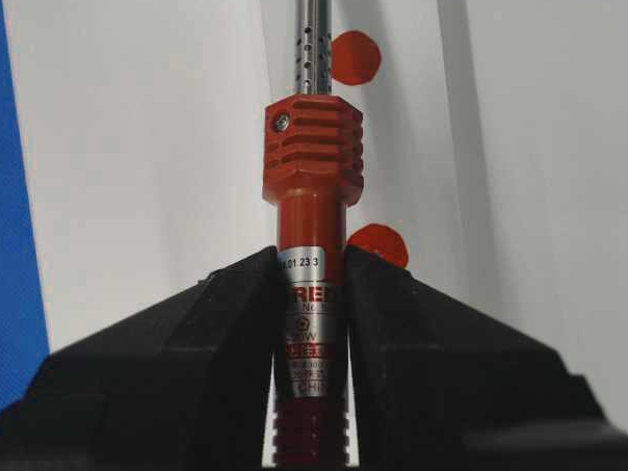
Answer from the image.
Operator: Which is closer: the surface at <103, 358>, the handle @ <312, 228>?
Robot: the surface at <103, 358>
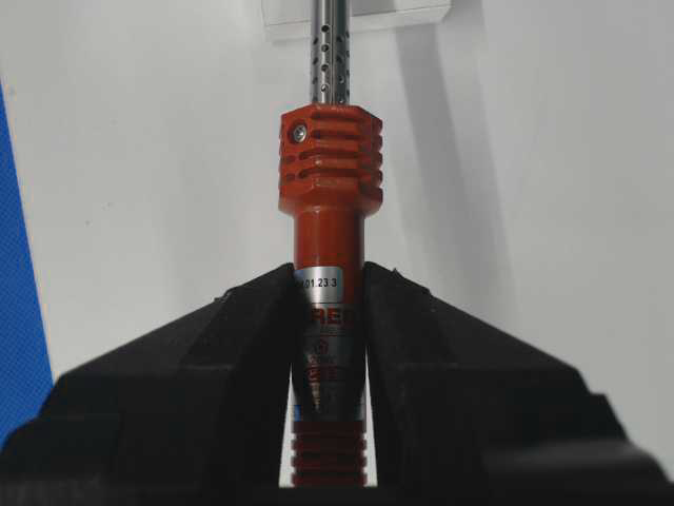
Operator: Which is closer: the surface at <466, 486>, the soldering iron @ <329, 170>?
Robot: the surface at <466, 486>
